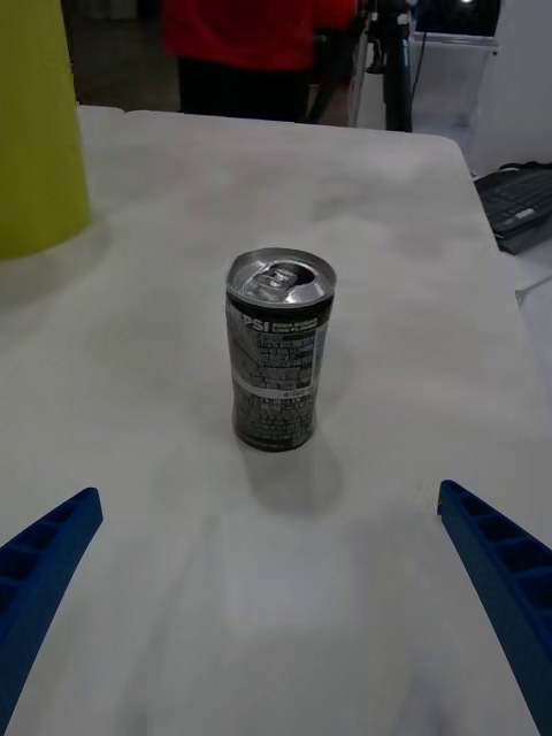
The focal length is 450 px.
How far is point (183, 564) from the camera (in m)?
0.213
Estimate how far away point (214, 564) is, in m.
0.214
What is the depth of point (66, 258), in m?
0.429
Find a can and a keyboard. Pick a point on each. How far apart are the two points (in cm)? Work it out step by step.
Can: at (282, 351), depth ≈ 21.0 cm
Keyboard: at (519, 207), depth ≈ 93.4 cm
Gap across the image ≈ 60.5 cm
Depth gap = 93.4 − 21.0 = 72.4 cm
Straight-line distance = √(gap across the image² + depth gap²) = √(60.5² + 72.4²) = 94.4 cm
